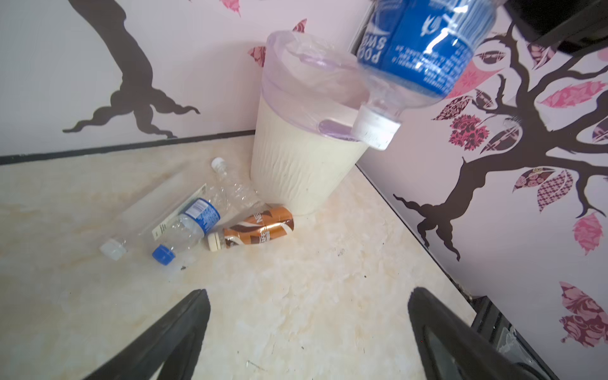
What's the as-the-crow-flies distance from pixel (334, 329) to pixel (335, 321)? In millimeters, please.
roughly 12 mm

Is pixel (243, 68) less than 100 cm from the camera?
yep

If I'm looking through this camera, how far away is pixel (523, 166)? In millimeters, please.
I'd estimate 475 mm.

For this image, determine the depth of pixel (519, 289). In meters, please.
The depth is 0.527 m.

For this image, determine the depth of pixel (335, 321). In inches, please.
Pixel (335, 321) sits about 16.1 in away.

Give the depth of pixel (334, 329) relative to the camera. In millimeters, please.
Close to 400 mm.

